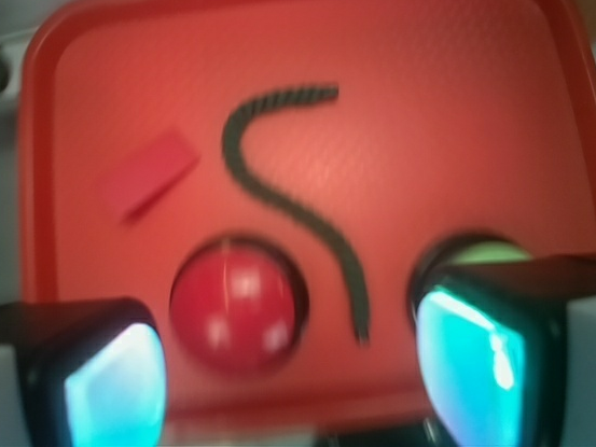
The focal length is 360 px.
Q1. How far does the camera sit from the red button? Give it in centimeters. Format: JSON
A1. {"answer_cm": 20.0}

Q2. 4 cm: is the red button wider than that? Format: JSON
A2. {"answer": true}

